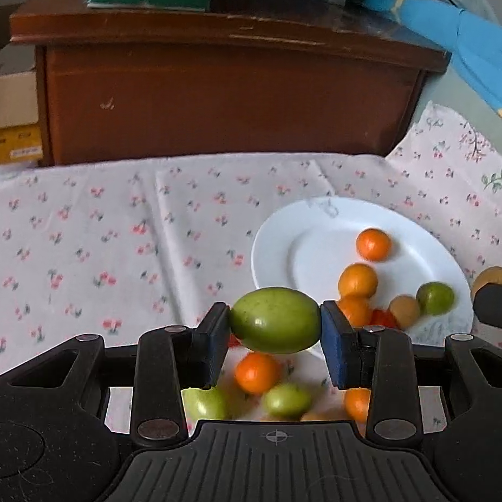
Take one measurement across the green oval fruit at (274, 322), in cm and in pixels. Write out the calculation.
Physical size: about 2.6 cm
Endpoints: (274, 287), (274, 355)
Size in the image = 355 - 287 = 68 px
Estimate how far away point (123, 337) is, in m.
0.257
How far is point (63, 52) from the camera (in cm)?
31.2
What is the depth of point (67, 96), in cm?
34.2
